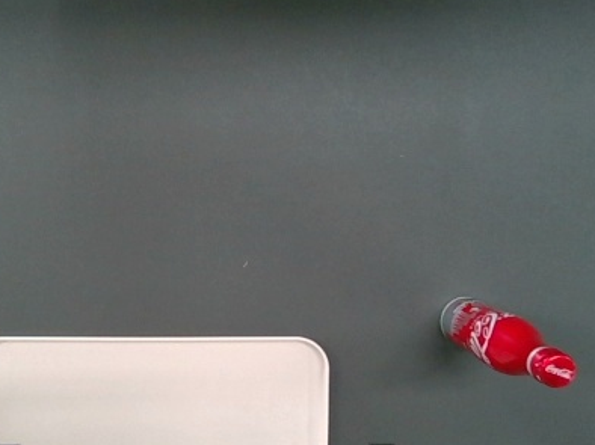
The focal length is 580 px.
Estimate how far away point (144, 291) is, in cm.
61.4
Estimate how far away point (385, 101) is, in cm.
59.8
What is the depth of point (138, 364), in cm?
62.0
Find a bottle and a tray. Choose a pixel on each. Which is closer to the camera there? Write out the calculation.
Bottle: pixel (506, 343), depth ≈ 48.1 cm
Tray: pixel (151, 408), depth ≈ 62.3 cm
Depths: 48.1 < 62.3
Closer: bottle
